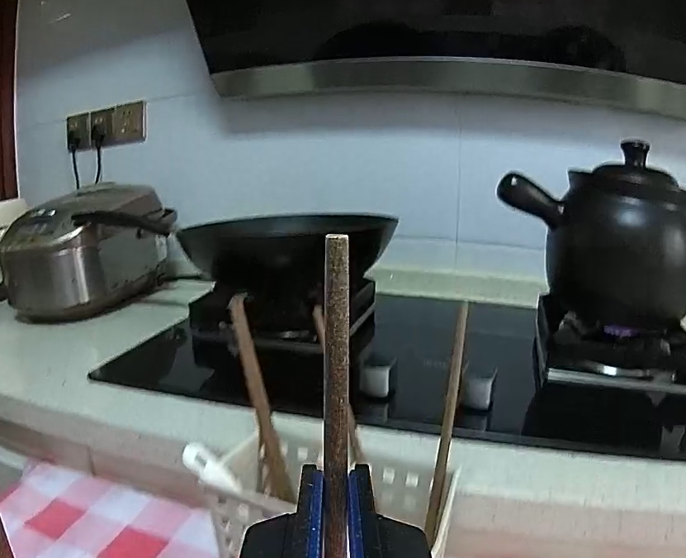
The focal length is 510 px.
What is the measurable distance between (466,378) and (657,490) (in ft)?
0.689

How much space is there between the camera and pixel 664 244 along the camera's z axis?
488 mm

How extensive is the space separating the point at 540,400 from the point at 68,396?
0.524 metres

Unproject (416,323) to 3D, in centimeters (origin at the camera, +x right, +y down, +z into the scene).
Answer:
(10.7, 6.4, 74.0)

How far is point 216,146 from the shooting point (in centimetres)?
102.1

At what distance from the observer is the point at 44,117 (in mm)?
1143

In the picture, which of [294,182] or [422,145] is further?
[294,182]

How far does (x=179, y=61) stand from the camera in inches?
39.42

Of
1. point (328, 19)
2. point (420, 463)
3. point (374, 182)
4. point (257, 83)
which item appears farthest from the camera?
point (374, 182)

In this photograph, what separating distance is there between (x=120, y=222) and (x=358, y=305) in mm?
387

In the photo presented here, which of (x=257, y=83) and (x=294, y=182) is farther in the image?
(x=294, y=182)

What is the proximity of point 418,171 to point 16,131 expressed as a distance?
3.629 ft

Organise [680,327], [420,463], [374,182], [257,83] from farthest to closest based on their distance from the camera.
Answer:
[374,182] → [257,83] → [680,327] → [420,463]

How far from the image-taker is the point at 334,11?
0.739 meters

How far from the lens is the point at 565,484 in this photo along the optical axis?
0.360 meters

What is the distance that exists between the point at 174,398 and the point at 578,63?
0.740m

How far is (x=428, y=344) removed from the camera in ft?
2.149

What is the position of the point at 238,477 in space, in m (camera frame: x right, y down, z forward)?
(-0.072, 0.134, 0.326)

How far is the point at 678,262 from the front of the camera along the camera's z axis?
1.599ft

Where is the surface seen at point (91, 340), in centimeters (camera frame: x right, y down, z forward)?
(-38.2, 8.2, 70.4)

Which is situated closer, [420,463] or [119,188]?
[420,463]

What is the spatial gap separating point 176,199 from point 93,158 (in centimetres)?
27.2

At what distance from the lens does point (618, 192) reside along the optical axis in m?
0.514
